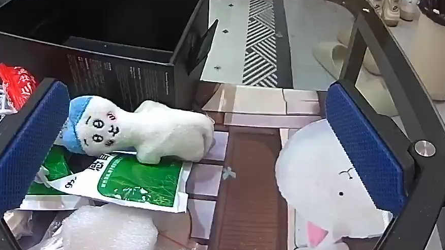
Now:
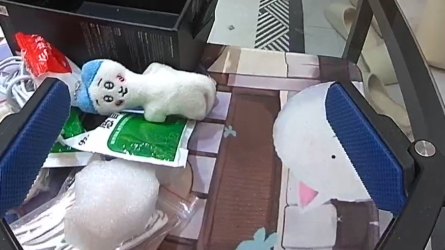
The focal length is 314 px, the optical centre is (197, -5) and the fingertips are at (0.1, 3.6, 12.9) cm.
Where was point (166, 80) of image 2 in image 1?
[161, 119]
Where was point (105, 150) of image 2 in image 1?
[95, 194]
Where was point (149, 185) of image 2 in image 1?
[146, 233]
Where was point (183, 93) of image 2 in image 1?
[180, 133]
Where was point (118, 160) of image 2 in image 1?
[110, 205]
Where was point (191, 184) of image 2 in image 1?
[190, 229]
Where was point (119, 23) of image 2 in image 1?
[110, 57]
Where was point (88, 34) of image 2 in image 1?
[75, 68]
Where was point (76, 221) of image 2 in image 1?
out of view
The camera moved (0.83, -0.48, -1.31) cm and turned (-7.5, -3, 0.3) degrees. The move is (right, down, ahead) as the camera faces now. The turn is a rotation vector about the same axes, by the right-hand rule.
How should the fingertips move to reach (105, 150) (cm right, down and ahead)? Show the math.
Match in image 1: (95, 194)
Lens distortion: too large to triangulate
Depth ≈ 16.2 cm
Right of the camera ≈ -5.4 cm
Down from the camera ≈ 9.1 cm
From the fingertips = (right, down, depth) - fingertips = (-5.4, 9.1, 16.2) - (0.1, 3.6, 12.9) = (-5.5, 5.5, 3.3) cm
Between the fingers? no
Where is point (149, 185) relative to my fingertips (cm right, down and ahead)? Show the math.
Match in image 1: (146, 233)
Lens distortion: too large to triangulate
Depth ≈ 14.3 cm
Right of the camera ≈ -2.6 cm
Down from the camera ≈ 10.1 cm
From the fingertips = (right, down, depth) - fingertips = (-2.6, 10.1, 14.3) - (0.1, 3.6, 12.9) = (-2.7, 6.5, 1.4) cm
Between the fingers? no
